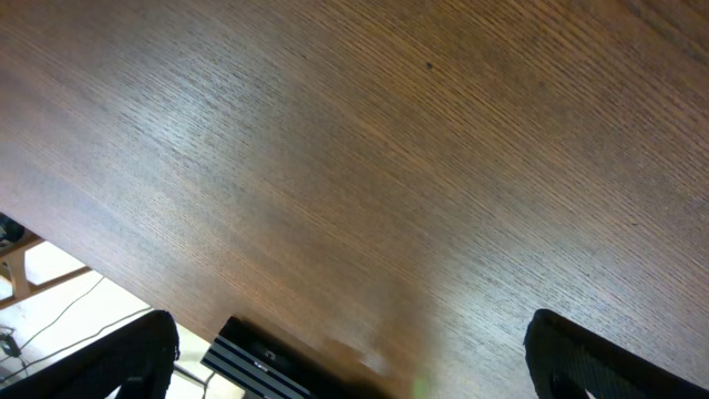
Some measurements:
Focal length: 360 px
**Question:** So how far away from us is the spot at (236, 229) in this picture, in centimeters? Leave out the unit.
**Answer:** 26.2

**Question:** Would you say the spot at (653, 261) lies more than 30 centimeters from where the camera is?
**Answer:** No.

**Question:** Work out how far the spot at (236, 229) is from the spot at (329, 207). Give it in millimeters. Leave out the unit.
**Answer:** 79

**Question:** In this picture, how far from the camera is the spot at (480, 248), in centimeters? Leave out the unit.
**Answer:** 21.5

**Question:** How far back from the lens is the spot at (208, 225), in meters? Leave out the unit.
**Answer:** 0.267

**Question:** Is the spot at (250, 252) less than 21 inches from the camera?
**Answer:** Yes.

